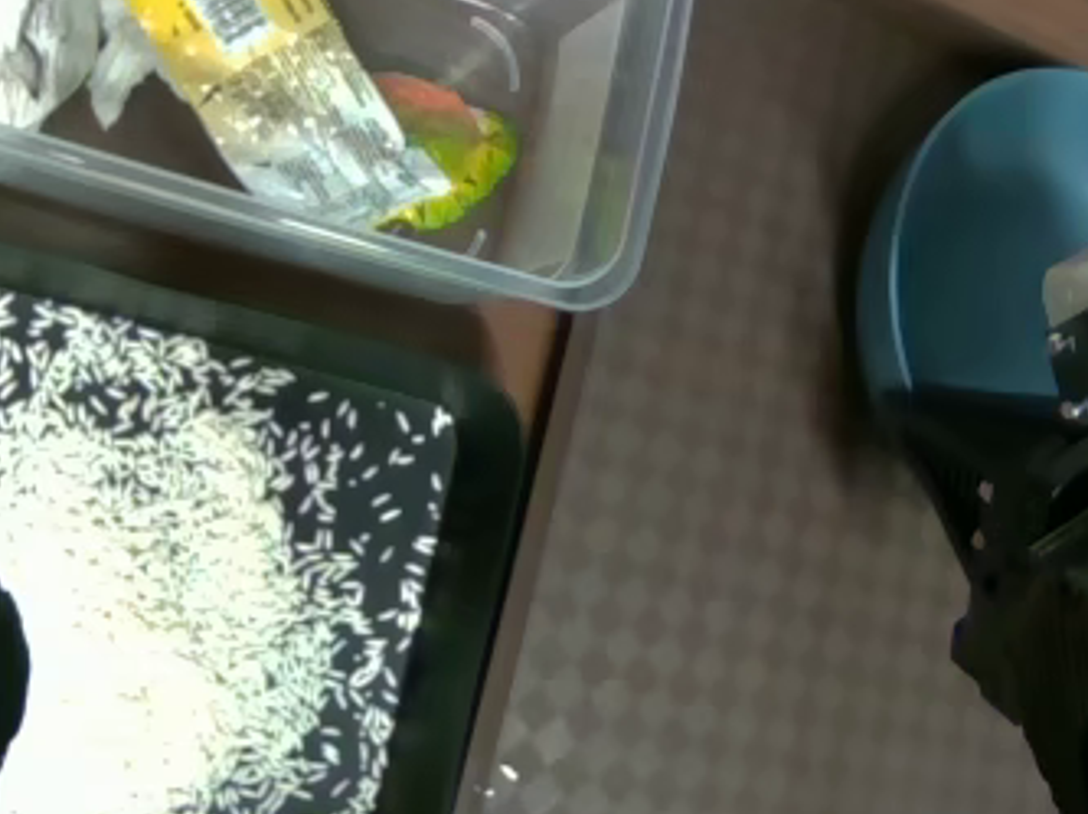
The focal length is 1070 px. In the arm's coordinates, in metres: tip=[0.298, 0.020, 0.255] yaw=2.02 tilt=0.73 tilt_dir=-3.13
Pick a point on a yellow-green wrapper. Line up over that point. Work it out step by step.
Yellow-green wrapper: pixel (259, 34)
Spot straight below the gripper: (212, 501)
Error right in the picture ~ 0.001 m
Error up in the picture ~ 0.137 m
Picture right, in the arm's axes = (cos(yaw), sin(yaw)) = (cos(2.02), sin(2.02)) = (-0.434, 0.901)
Picture up, in the arm's axes = (-sin(yaw), cos(yaw)) = (-0.901, -0.434)
Move = error right * picture right + error up * picture up = 0.001 * (-0.434, 0.901) + 0.137 * (-0.901, -0.434) = (-0.124, -0.059) m
Goal = tip + move = (0.298, 0.020) + (-0.124, -0.059) = (0.174, -0.039) m
Length of the move = sqrt((-0.124)**2 + (-0.059)**2) = 0.137 m
Lined up already (within 0.02 m)? 0.137 >= 0.02, so no
